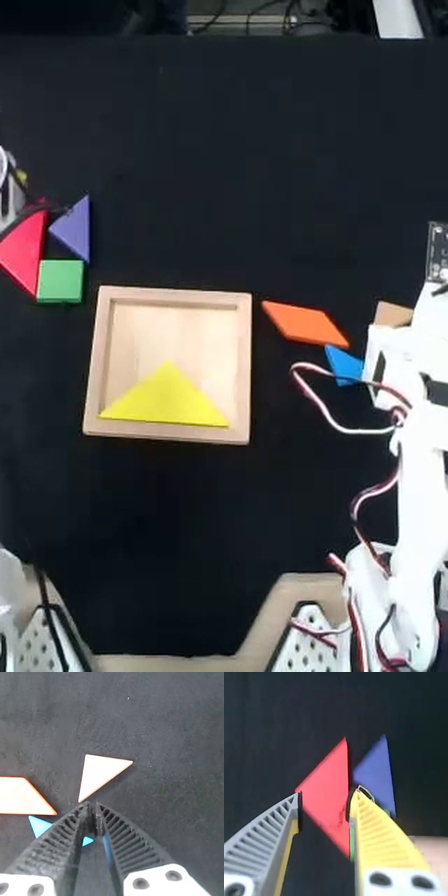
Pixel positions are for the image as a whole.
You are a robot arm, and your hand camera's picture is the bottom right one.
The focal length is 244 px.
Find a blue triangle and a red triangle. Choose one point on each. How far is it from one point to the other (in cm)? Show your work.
Blue triangle: pixel (376, 772), depth ≈ 21.6 cm
Red triangle: pixel (328, 788), depth ≈ 21.7 cm
Offset across the image ≈ 4.5 cm
Depth offset = 21.7 - 21.6 = 0.1 cm
Total distance = √(offset across the image² + depth offset²) = √(4.5² + 0.1²) = 4.5 cm
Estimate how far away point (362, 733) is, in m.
0.226
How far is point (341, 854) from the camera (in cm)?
20.7
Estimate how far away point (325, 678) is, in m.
0.238
